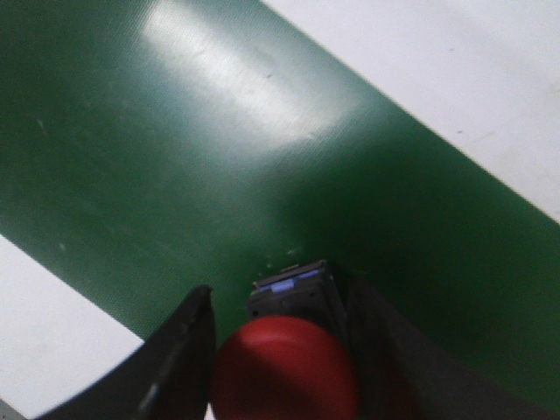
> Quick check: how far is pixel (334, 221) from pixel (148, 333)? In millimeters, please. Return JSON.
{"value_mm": 97}
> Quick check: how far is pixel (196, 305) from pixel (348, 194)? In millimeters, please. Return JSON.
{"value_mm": 100}
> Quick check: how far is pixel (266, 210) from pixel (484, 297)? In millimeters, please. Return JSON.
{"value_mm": 99}
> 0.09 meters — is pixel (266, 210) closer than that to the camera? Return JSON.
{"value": false}
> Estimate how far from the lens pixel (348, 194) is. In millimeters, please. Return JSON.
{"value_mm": 183}
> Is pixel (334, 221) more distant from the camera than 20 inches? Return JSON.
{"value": false}
